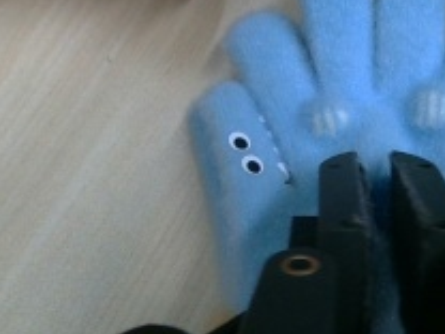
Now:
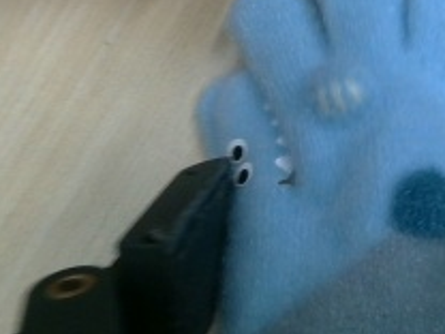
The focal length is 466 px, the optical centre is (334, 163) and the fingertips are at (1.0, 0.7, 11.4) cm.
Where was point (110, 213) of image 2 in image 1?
[112, 208]
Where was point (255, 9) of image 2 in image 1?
[255, 40]
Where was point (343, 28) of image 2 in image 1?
[330, 73]
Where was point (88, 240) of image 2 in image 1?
[92, 233]
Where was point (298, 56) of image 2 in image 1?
[296, 88]
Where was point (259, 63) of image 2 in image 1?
[259, 85]
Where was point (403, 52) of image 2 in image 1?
[376, 93]
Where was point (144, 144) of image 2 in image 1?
[144, 149]
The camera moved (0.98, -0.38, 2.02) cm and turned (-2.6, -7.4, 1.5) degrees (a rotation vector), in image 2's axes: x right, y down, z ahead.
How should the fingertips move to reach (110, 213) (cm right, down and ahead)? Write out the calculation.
In image 1: (112, 208)
Lens distortion: small
Without the rotation = (112, 208) rotated by (2.6, 7.4, -1.5) degrees = (183, 190)
Disparity in x = 183 - 110 = 73 px
Pixels from centre = 183 - 334 = -151 px
Depth = (focal length * move right - pixels from centre * move ahead) / disparity = (466 * 0.98 - (-151) * 2.02) / 73 = (456.68 - (-305.02)) / 73 = 761.7 / 73 = 10.4 cm
Right of the camera = (x - centre x) * depth / focal length = (110 - 334) * 10.4 / 466 = -5.0 cm
Down from the camera = (y - centre y) * depth / focal length = (213 - 163) * 10.4 / 466 = 1.1 cm
From the fingertips = (right, down, depth) - fingertips = (-5.0, 1.1, 10.4) - (1.0, 0.7, 11.4) = (-6.0, 0.4, -1.0) cm
Between the fingers? no
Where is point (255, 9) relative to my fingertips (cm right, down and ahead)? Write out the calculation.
In image 1: (255, 40)
Lens distortion: small
Without the rotation = (255, 40) rotated by (2.6, 7.4, -1.5) degrees = (312, 20)
Disparity in x = 312 - 255 = 57 px
Pixels from centre = 312 - 334 = -22 px
Depth = (focal length * move right - pixels from centre * move ahead) / disparity = (466 * 0.98 - (-22) * 2.02) / 57 = (456.68 - (-44.44)) / 57 = 501.12 / 57 = 8.8 cm
Right of the camera = (x - centre x) * depth / focal length = (255 - 334) * 8.8 / 466 = -1.5 cm
Down from the camera = (y - centre y) * depth / focal length = (9 - 163) * 8.8 / 466 = -2.9 cm
From the fingertips = (right, down, depth) - fingertips = (-1.5, -2.9, 8.8) - (1.0, 0.7, 11.4) = (-2.5, -3.6, -2.6) cm
Between the fingers? no
